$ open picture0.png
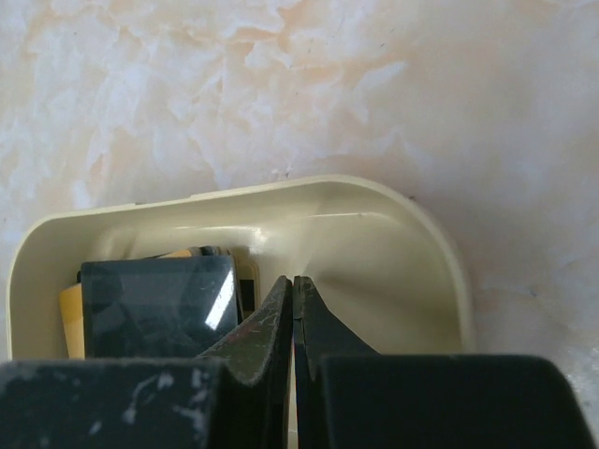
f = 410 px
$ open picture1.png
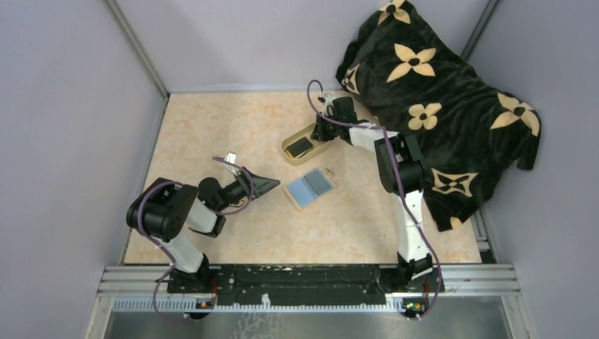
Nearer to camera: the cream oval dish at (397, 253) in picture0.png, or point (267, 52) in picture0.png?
The cream oval dish at (397, 253) in picture0.png.
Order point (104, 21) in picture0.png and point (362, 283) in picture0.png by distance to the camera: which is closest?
Point (362, 283) in picture0.png.
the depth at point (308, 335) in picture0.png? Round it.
Around 9 cm.
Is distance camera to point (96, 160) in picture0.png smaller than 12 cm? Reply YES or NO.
NO.
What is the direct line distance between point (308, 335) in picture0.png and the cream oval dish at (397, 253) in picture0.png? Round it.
Around 7 cm.
